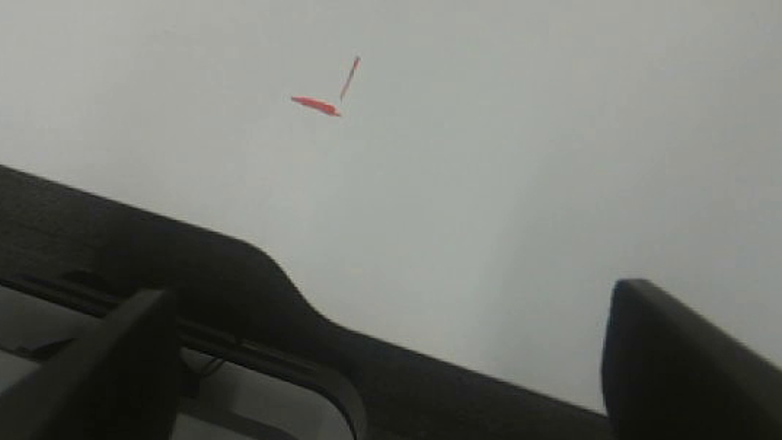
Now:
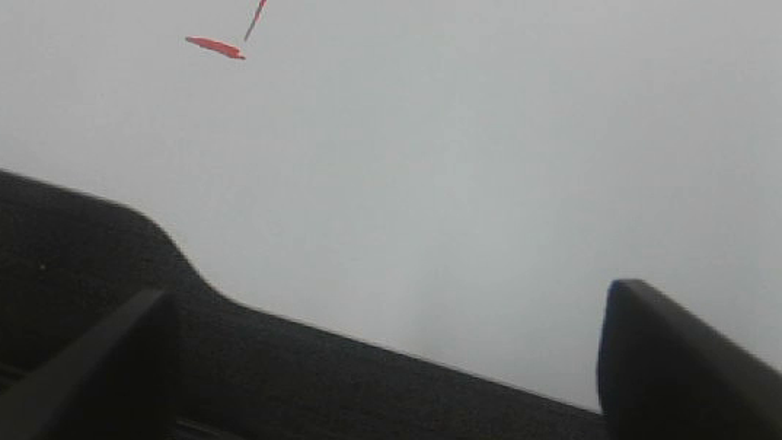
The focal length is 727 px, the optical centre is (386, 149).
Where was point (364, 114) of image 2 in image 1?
[443, 165]
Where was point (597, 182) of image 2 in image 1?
[650, 229]
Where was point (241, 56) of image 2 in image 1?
[337, 113]
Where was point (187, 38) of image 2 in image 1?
[291, 98]
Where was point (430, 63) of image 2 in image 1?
[502, 119]
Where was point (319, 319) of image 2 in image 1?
[404, 341]
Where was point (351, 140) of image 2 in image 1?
[431, 188]
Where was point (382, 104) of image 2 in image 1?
[458, 156]
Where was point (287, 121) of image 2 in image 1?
[377, 171]
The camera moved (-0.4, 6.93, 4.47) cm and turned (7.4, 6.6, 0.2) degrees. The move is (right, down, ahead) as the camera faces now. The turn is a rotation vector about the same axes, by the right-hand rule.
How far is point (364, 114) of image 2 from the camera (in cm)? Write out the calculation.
In image 1: (443, 165)
Lens distortion: small
With the camera's turn undone = (443, 165) rotated by (-7.4, -6.6, -0.2) degrees = (359, 260)
Shift in y = 260 - 114 = 146 px
Pixels from centre = 260 - 149 = 111 px
Depth = (focal length * move down - pixels from centre * move ahead) / shift = (727 * 6.93 - 111 * 4.47) / 146 = (5038.11 - 496.17) / 146 = 4541.94 / 146 = 31.1 cm
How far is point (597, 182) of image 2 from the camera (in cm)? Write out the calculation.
In image 1: (650, 229)
Lens distortion: small
With the camera's turn undone = (650, 229) rotated by (-7.4, -6.6, -0.2) degrees = (564, 321)
Shift in y = 321 - 182 = 139 px
Pixels from centre = 321 - 149 = 172 px
Depth = (focal length * move down - pixels from centre * move ahead) / shift = (727 * 6.93 - 172 * 4.47) / 139 = (5038.11 - 768.84) / 139 = 4269.27 / 139 = 30.7 cm
